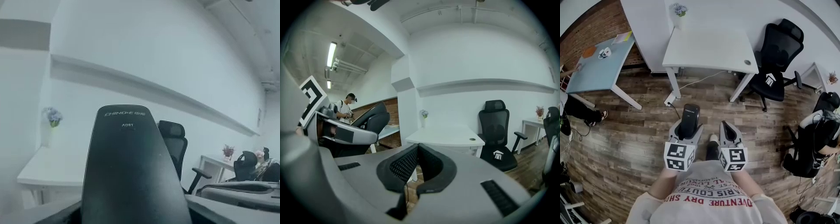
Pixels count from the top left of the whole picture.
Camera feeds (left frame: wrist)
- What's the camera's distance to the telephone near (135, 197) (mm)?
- Its depth is about 67 mm.
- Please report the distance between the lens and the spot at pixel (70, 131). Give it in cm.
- 99 cm, roughly.
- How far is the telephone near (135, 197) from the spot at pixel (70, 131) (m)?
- Looks like 1.10 m.
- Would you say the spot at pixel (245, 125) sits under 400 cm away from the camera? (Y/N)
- Y
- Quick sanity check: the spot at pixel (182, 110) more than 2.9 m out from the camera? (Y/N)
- N
